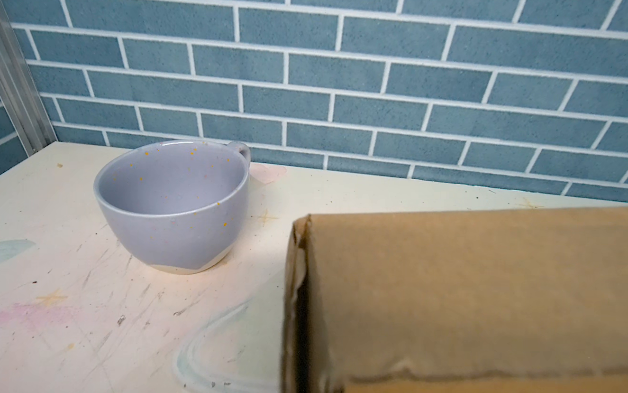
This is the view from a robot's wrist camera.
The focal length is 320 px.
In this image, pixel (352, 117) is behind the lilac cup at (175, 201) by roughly 12.3 centimeters.
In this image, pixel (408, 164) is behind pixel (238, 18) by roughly 8.2 centimeters.
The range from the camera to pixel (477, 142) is 45.3 centimeters.
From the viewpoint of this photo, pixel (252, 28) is 40.1 centimeters away.
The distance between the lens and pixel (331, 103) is 44.3 centimeters.
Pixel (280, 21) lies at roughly 39.5 centimeters from the camera.
